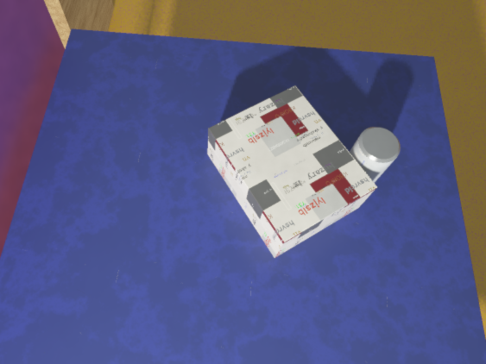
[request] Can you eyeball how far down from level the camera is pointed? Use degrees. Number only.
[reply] 66
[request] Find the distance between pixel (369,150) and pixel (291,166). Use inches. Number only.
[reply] 5
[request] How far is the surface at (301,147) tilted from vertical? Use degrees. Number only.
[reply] 90
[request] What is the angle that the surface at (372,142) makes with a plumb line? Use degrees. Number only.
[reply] 90
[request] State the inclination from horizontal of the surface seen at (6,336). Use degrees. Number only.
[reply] 0
